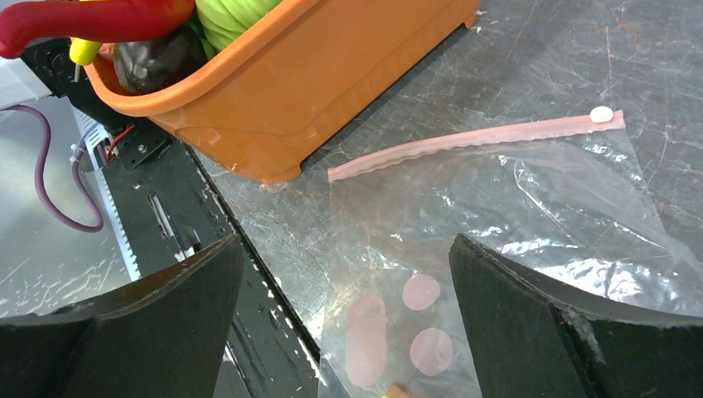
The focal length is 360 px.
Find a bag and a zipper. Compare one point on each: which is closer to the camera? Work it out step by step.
Bag: at (497, 215), depth ~ 29.8 cm
Zipper: at (472, 139), depth ~ 33.0 cm
Compare the depths: 29.8 < 33.0
Closer to the camera: bag
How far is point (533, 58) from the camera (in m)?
0.35
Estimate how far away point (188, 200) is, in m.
0.41
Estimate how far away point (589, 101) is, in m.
0.31
